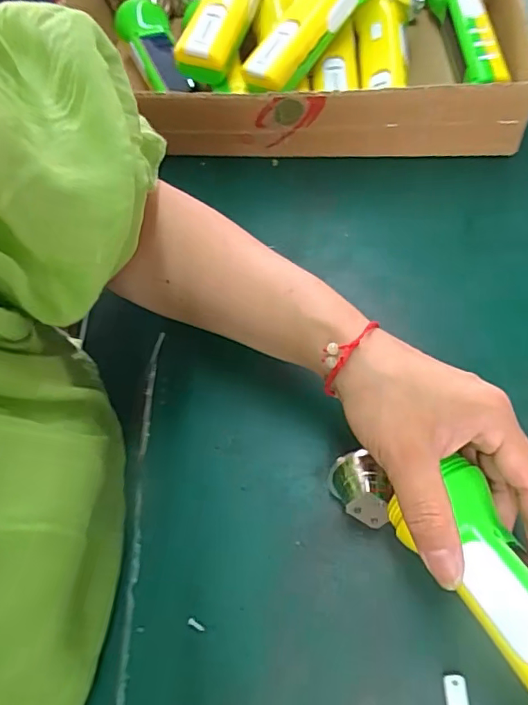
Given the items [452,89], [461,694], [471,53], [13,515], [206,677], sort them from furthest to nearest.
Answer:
[471,53], [452,89], [206,677], [461,694], [13,515]

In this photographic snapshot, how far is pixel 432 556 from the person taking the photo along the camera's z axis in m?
0.23

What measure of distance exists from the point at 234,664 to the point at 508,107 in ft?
1.38

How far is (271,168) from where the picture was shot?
0.45m

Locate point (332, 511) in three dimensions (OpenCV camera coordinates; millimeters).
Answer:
(45, 97, 327)

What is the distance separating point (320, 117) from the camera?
0.40m

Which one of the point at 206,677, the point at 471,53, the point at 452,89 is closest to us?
the point at 206,677

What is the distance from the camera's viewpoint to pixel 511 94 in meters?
0.35

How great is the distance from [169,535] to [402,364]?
18.9 cm

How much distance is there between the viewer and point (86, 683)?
0.967ft

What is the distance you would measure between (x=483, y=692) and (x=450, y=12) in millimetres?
540

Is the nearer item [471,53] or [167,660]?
[167,660]

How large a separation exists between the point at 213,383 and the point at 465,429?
0.622ft

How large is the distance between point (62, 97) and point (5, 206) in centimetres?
7.2

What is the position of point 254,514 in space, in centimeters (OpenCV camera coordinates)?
(-0.4, 9.9, 33.4)

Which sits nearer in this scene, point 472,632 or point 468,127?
point 472,632

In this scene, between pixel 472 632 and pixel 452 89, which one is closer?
pixel 472 632

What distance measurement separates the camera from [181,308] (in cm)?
32.6

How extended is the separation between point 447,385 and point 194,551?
0.621ft

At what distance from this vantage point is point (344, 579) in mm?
310

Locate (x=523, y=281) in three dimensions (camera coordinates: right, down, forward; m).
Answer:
(0.200, -0.055, 0.370)

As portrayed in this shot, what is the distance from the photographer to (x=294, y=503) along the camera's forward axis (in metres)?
0.33

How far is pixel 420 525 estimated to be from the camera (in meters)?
0.23
